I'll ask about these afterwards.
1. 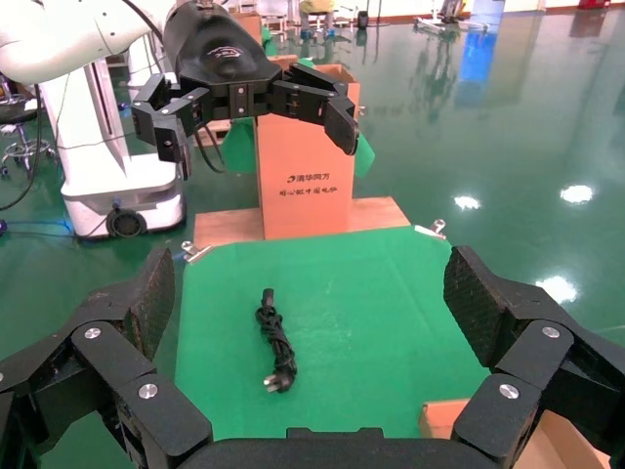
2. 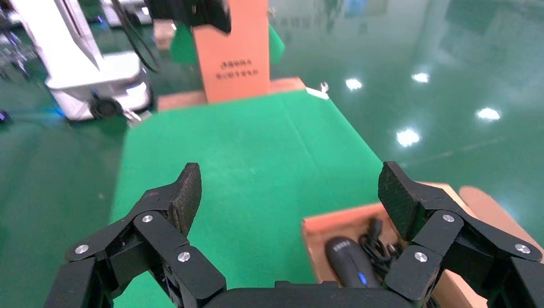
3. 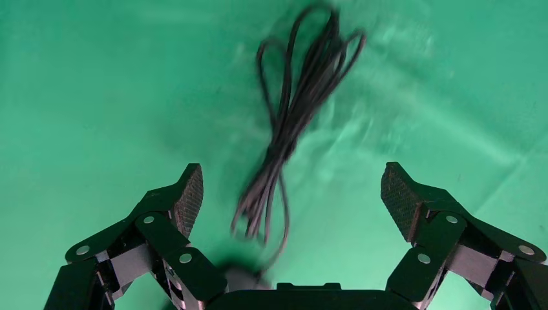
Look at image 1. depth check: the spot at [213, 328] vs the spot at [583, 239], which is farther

the spot at [583, 239]

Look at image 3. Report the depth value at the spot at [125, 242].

0.1 metres

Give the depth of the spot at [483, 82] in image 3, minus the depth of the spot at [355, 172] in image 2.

-0.4 metres

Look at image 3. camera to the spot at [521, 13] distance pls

0.2 metres

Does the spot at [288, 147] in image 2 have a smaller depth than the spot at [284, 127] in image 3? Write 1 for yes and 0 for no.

0

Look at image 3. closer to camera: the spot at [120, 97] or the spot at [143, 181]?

the spot at [120, 97]

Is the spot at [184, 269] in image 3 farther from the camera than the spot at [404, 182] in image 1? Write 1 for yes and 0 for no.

0

